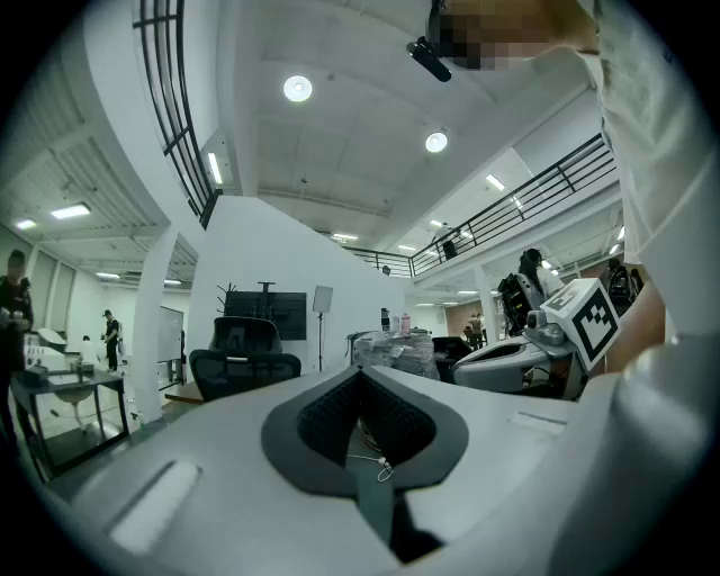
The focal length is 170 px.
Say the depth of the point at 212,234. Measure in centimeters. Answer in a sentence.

Seen from the camera, the point at 212,234 lies at a depth of 223.9 centimeters.

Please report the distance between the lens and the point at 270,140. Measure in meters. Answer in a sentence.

Seen from the camera, the point at 270,140 lies at a depth of 3.561 meters.

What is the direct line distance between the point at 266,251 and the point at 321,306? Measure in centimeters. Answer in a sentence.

Taking depth into account, the point at 266,251 and the point at 321,306 are 130.9 centimeters apart.

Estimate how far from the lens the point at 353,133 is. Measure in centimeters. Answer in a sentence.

The point at 353,133 is at a depth of 370.8 centimeters.

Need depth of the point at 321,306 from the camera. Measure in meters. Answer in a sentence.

The estimated depth of the point at 321,306 from the camera is 2.358 meters.

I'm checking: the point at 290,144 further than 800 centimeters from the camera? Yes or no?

no

